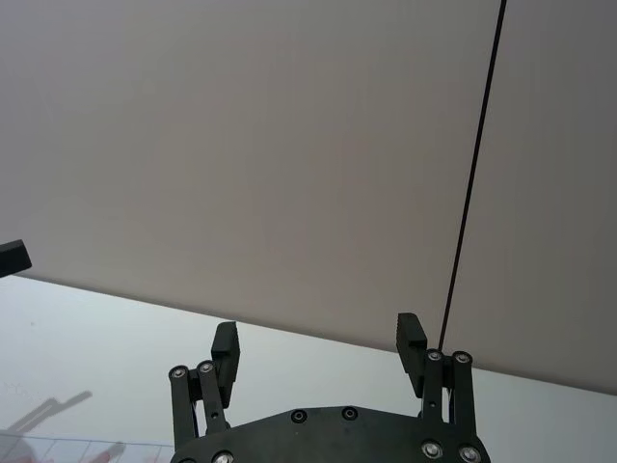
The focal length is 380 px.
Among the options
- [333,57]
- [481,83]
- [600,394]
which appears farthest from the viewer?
[600,394]

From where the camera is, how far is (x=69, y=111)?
0.48 m

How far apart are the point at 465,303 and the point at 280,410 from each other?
22.5cm

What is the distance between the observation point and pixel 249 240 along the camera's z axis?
1.530ft

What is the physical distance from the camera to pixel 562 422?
36.6cm

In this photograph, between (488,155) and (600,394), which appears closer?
(488,155)

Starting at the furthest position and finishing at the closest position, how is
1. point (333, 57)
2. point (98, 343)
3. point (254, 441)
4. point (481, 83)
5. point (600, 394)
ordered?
point (98, 343) > point (600, 394) > point (333, 57) > point (481, 83) > point (254, 441)

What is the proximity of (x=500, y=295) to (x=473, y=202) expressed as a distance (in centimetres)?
10.7

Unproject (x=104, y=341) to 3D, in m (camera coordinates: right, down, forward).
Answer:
(-0.246, 0.134, 0.459)

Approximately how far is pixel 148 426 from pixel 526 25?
0.48 m

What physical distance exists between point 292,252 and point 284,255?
11 mm

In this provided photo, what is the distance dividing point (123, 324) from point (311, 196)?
0.975 feet

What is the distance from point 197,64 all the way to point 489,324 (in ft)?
1.38

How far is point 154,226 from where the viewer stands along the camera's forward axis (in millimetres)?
506

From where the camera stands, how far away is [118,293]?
577 millimetres

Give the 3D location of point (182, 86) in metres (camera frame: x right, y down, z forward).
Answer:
(-0.136, -0.160, 0.416)

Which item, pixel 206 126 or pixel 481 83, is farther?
pixel 206 126

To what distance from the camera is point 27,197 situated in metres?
0.56

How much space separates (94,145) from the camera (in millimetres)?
485

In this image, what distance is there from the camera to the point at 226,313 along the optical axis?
522mm

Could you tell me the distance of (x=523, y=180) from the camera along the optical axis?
0.34m

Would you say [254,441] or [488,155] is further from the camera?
[488,155]

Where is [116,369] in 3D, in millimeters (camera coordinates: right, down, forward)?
(-213, 155, 422)
